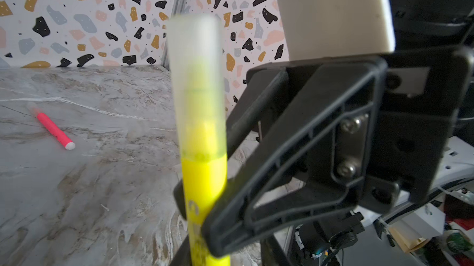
Measuring horizontal pixel position from the image's left edge, is the yellow pen near (195,48) farther from that edge than the pink pen near (49,125)? Answer: Yes
To move the pink pen near (49,125) away from the middle of the image, do I slide it left or right? Answer: Left
